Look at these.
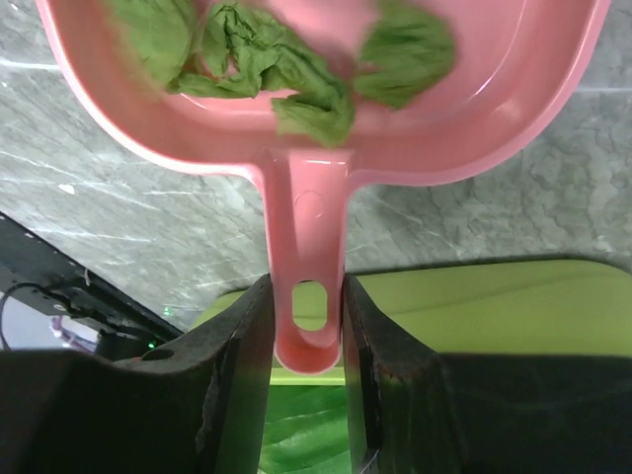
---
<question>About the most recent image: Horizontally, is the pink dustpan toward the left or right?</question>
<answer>Right.</answer>
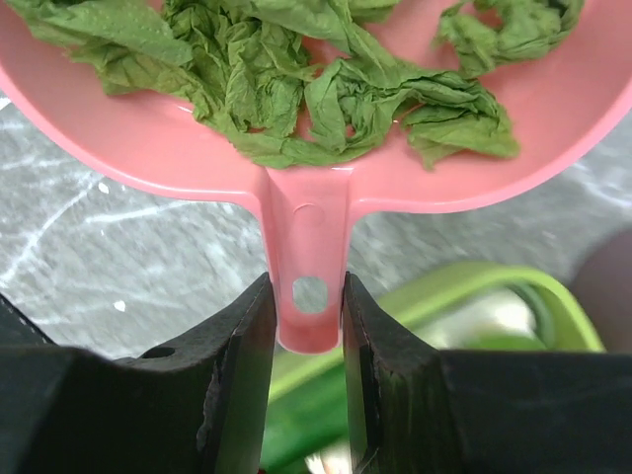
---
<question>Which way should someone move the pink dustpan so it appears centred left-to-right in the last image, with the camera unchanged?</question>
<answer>Left.</answer>
